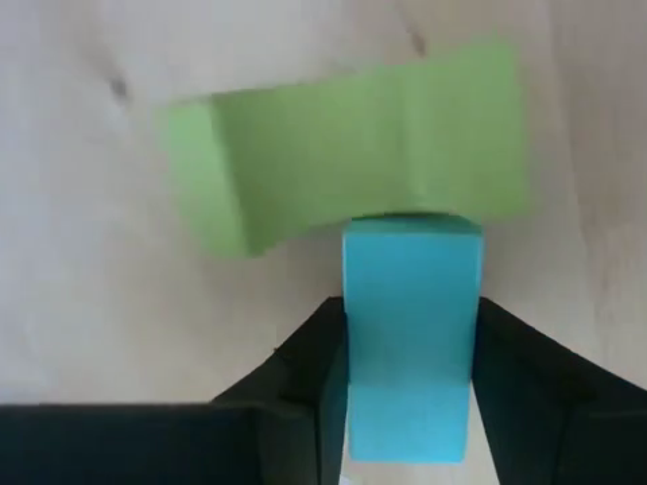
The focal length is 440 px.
Prompt: If you measured straight from the teal block at pixel (410, 288) to the lime-green block at pixel (351, 155) with a ruler, what would you get (cm)?
Response: Approx. 3.1 centimetres

Prompt: For the log: distance between point (210, 237) and point (597, 143) (cm)?
Response: Approx. 9.4 centimetres

Prompt: What depth would a depth sensor at the camera report for the lime-green block at pixel (351, 155) (cm)?
Response: Approx. 9.1 centimetres

Prompt: the depth at the teal block at pixel (410, 288) (cm)?
Response: Approx. 9.2 centimetres

